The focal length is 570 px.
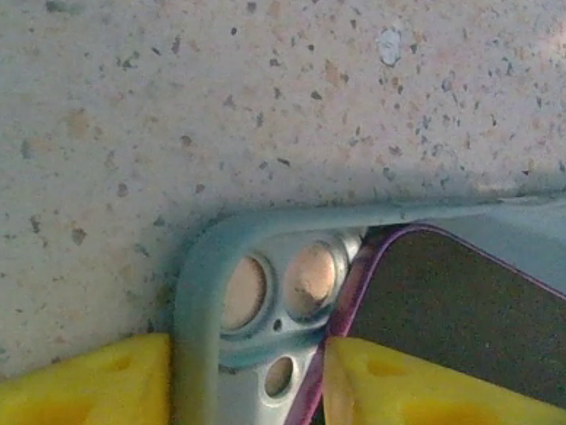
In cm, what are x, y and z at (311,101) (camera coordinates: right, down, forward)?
(0.5, -2.2, 11.0)

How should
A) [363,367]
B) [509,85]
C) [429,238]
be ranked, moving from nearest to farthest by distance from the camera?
[363,367], [429,238], [509,85]

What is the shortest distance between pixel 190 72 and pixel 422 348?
70mm

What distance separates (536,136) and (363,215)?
0.264ft

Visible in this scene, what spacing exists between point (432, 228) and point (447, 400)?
0.164 feet

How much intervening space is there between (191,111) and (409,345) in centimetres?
6.2

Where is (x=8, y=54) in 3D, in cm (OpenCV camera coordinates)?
(-3.8, -2.2, 7.5)

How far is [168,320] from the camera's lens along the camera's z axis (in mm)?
96

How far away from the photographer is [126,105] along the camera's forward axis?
8.7cm

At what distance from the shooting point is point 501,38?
0.15m

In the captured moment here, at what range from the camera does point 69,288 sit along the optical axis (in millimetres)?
85

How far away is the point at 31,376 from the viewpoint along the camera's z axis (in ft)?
0.25

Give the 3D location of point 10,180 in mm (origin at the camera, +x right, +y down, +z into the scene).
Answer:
(-38, -4, 78)

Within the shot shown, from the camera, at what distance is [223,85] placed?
0.321 ft

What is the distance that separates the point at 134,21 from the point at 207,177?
0.094 ft

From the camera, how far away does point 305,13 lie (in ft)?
0.35

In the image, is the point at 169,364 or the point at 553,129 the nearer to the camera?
the point at 169,364

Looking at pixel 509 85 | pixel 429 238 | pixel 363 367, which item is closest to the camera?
pixel 363 367

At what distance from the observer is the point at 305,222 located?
10.1 centimetres

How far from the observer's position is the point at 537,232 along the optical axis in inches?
6.53

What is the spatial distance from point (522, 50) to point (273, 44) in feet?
0.28

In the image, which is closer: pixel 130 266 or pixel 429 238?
pixel 130 266
